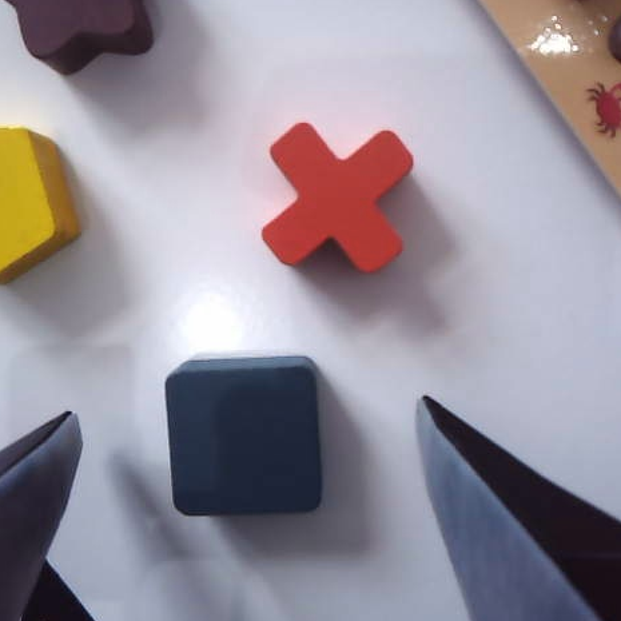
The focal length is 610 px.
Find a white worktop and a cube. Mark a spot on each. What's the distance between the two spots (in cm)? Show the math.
White worktop: at (541, 330), depth: about 13.6 cm
Cube: at (243, 433), depth: about 12.9 cm
Difference across the image: about 7.0 cm
Depth difference = 13.6 - 12.9 = 0.7 cm
Distance = sqrt(difference across the image^2 + depth difference^2) = sqrt(7.0^2 + 0.7^2) = 7.0 cm
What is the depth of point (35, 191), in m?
0.129
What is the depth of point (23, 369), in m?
0.145
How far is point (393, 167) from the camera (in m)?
0.121
